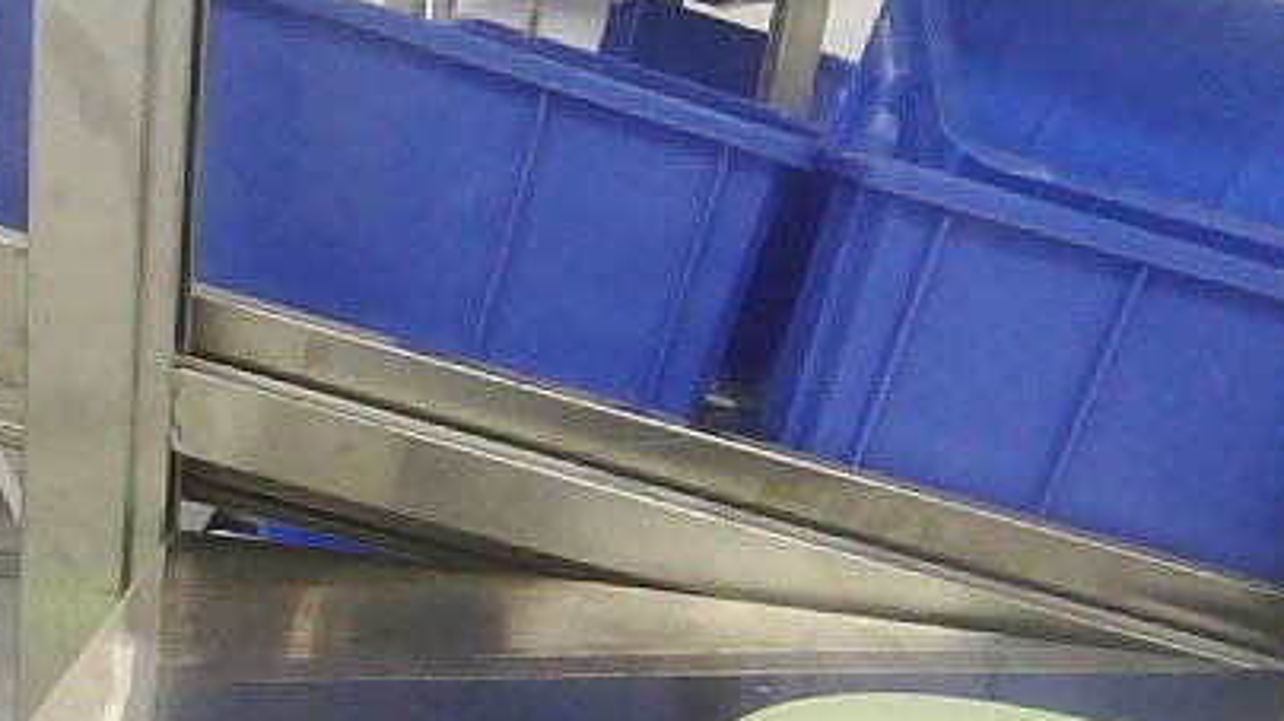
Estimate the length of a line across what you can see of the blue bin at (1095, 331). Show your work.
Physical span ≈ 14.5 cm
Endpoints: (1045, 516), (1125, 225)
Span in pixels = √((1125 − 1045)² + (516 − 225)²) = 302 px
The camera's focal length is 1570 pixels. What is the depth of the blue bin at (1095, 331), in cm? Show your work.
Depth = focal length × physical span / span in pixels = 1570 × 14.5 / 302 = 75.4 cm
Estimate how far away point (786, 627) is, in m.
0.68
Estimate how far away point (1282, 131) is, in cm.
103.3
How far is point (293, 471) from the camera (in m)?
0.70
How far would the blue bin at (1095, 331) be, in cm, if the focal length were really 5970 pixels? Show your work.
Depth = focal length × physical span / span in pixels = 5970 × 14.5 / 302 = 286.6 cm
